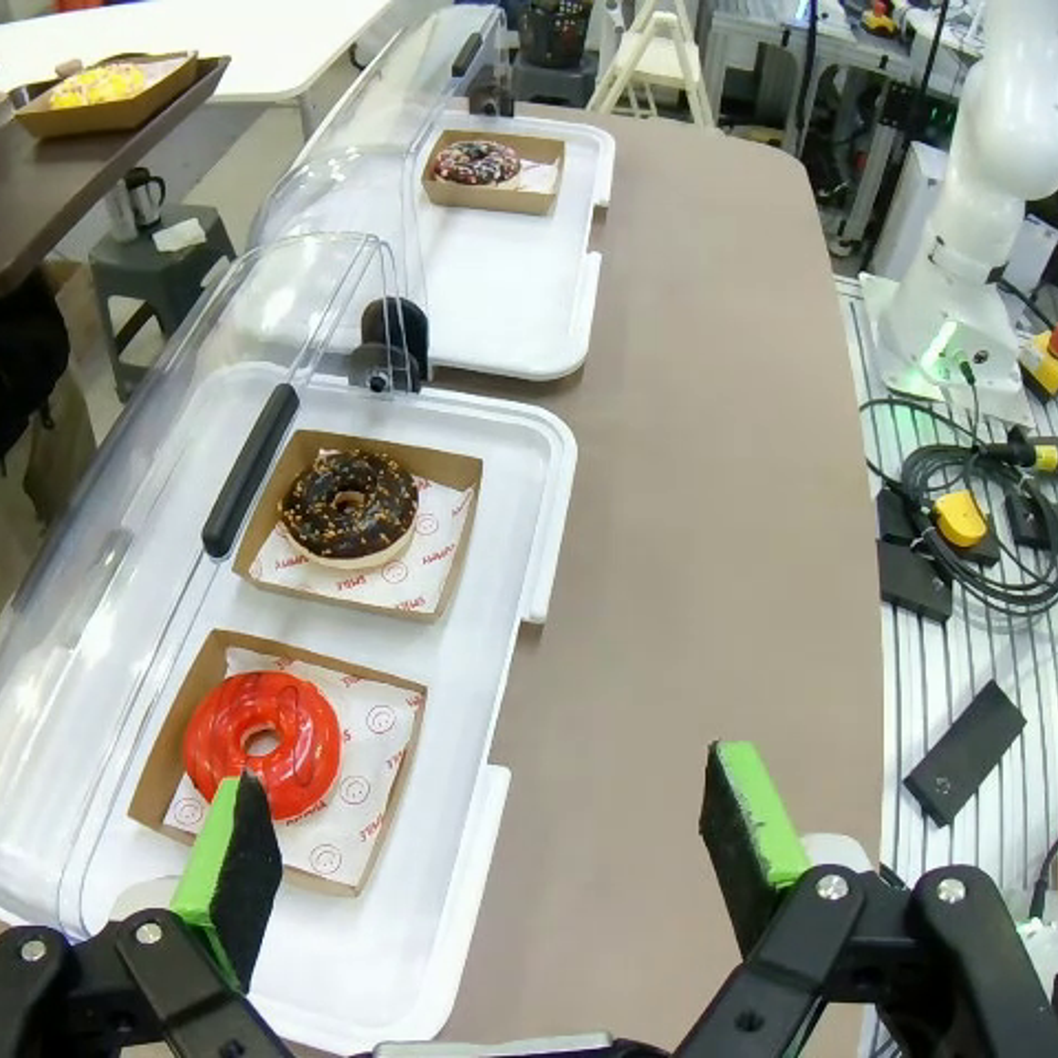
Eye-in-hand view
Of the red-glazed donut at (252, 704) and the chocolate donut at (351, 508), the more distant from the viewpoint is the chocolate donut.
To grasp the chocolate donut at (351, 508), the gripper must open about 92 mm.
